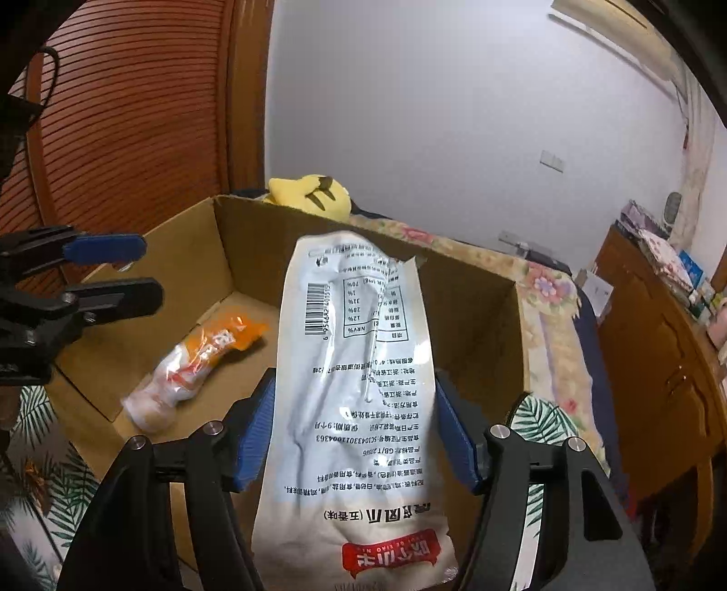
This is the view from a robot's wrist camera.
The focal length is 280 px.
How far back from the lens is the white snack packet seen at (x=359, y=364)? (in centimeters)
10.4 centimeters
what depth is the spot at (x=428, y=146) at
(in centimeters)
150.7 centimeters
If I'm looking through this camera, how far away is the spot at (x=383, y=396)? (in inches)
3.9 inches
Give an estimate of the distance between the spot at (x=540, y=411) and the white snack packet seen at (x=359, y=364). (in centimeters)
25.9 centimeters
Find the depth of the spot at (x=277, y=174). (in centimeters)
198.1 centimeters
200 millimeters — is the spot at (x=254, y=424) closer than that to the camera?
yes
